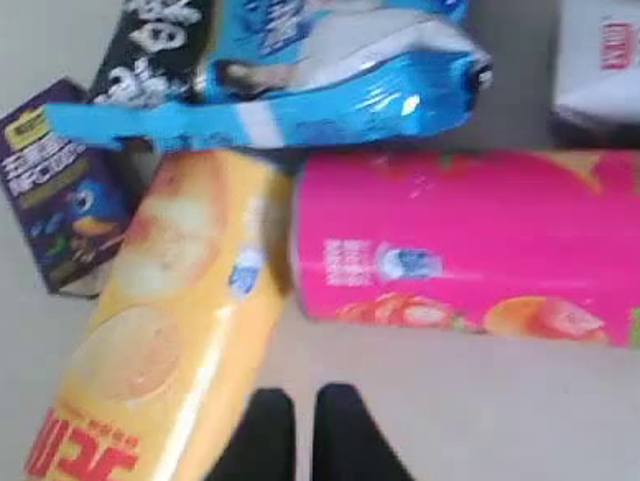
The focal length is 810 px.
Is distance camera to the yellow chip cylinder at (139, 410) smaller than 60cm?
Yes
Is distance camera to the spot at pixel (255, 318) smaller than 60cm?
Yes
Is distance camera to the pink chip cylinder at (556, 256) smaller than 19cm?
No
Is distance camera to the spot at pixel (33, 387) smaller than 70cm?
Yes
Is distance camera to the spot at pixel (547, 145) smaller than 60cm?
Yes
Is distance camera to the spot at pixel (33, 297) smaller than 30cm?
No
